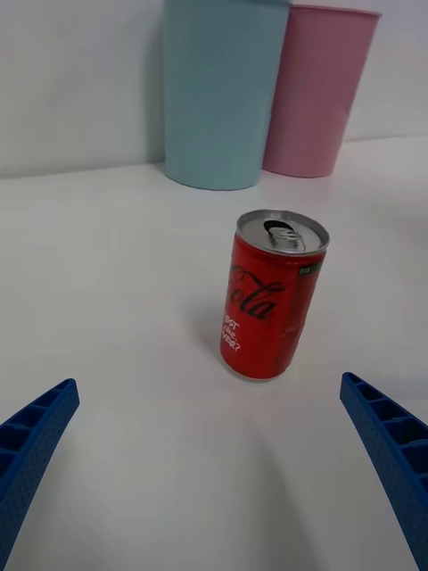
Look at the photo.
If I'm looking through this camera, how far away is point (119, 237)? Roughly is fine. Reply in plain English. Seen from the camera, point (119, 237) lies at a depth of 0.38m.
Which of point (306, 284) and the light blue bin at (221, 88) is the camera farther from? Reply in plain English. Of the two, point (306, 284) and the light blue bin at (221, 88), the farther is the light blue bin at (221, 88).
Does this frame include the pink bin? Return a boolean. true
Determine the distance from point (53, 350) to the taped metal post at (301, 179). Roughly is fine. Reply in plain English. There isn't a taped metal post in this view.
